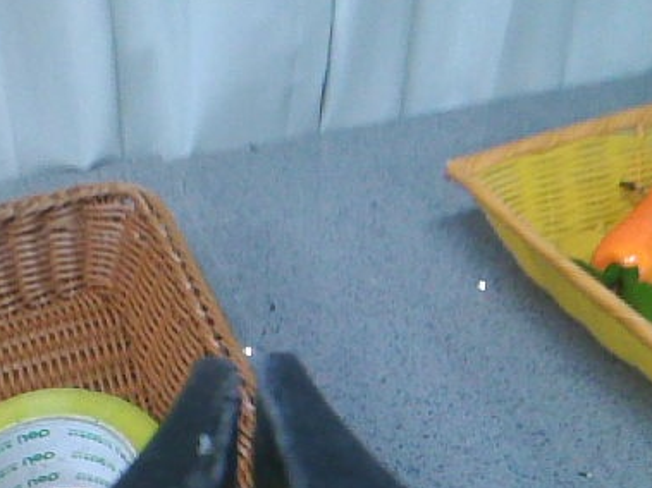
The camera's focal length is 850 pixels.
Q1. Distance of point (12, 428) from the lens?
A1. About 35.6 centimeters.

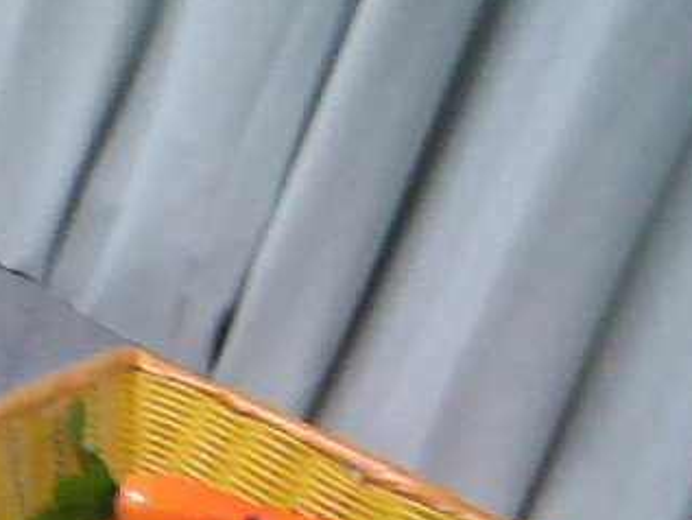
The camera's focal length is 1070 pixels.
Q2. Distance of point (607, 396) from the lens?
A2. About 70.0 centimeters.

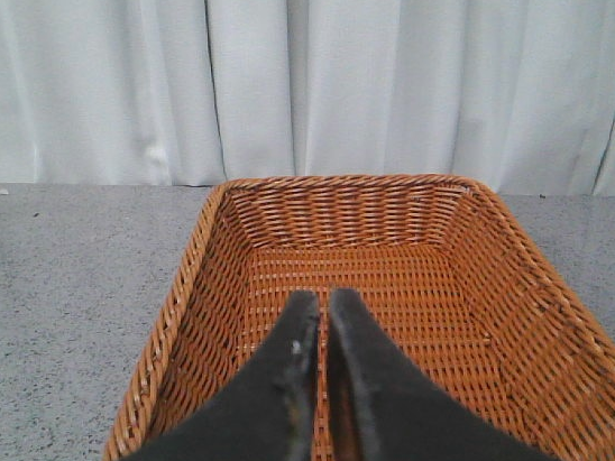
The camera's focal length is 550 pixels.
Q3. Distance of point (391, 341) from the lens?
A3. About 8.9 centimeters.

